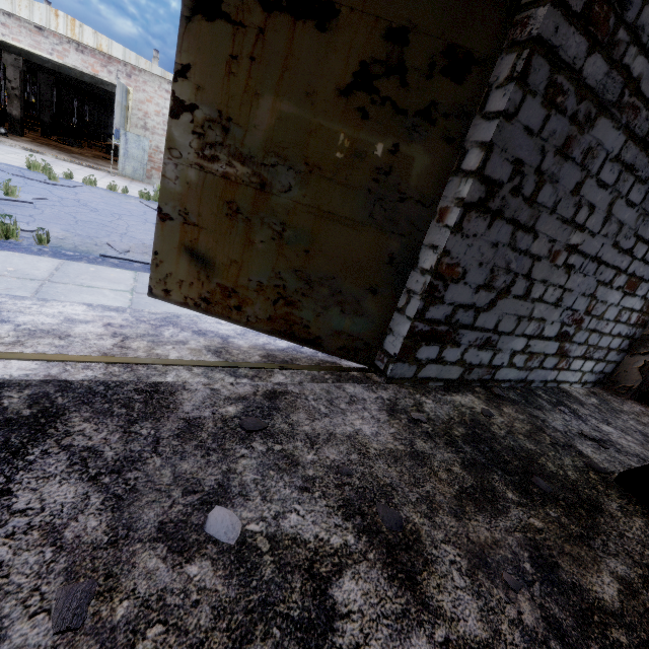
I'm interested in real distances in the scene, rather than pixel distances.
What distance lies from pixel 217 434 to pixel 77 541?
894 mm

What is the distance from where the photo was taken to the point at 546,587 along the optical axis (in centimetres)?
197

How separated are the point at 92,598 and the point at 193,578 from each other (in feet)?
1.17

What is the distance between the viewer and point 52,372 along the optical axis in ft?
7.52

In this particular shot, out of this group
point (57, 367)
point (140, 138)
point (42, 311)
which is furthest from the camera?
point (140, 138)

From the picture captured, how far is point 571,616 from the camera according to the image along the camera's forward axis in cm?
184

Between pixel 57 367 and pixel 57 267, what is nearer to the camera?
pixel 57 367

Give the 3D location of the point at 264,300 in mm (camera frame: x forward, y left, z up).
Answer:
(3729, 693, 274)

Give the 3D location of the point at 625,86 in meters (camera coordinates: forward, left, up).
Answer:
(3.14, -2.91, 2.30)

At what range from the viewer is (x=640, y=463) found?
12.5 ft

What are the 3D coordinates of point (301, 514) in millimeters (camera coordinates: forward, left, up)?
(1825, 128, -1069)

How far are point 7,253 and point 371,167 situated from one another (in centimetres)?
533

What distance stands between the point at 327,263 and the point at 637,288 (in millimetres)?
5116

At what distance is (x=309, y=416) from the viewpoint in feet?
8.85

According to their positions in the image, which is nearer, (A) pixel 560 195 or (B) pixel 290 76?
(B) pixel 290 76

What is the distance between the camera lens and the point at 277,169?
3.26 m

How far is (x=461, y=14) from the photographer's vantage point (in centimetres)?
273

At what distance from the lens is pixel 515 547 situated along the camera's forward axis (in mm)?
2186

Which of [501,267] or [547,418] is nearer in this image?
[501,267]

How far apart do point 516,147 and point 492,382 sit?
9.85 feet

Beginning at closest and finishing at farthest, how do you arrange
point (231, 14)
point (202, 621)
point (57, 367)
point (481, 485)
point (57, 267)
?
1. point (202, 621)
2. point (57, 367)
3. point (481, 485)
4. point (231, 14)
5. point (57, 267)

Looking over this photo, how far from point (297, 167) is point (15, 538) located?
3.26 meters

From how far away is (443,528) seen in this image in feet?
6.78
